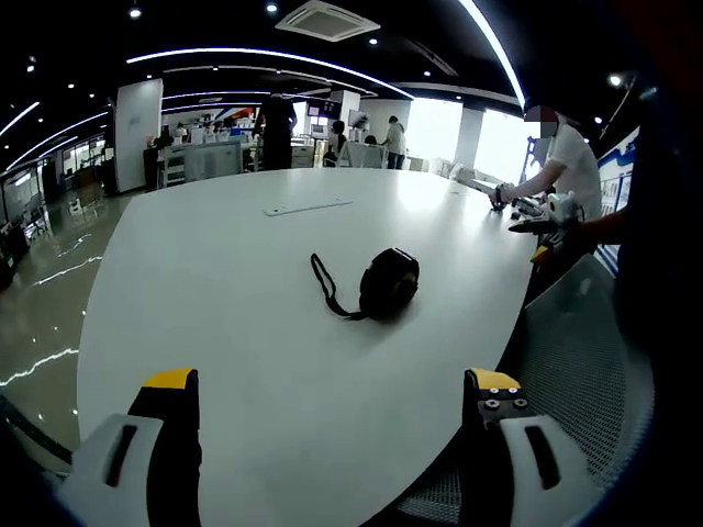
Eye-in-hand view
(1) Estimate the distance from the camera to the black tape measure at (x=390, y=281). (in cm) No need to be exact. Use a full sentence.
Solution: The range from the camera to the black tape measure at (x=390, y=281) is 28 cm.
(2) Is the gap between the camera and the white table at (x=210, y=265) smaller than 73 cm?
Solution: Yes
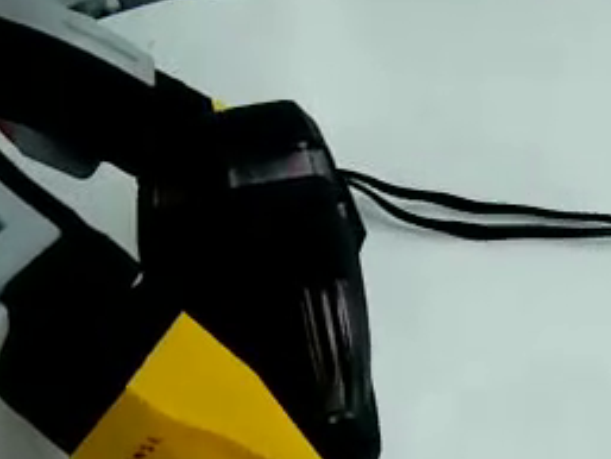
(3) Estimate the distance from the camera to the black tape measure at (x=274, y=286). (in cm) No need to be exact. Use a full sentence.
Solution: The range from the camera to the black tape measure at (x=274, y=286) is 9 cm.
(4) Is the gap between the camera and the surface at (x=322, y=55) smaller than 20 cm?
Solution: No
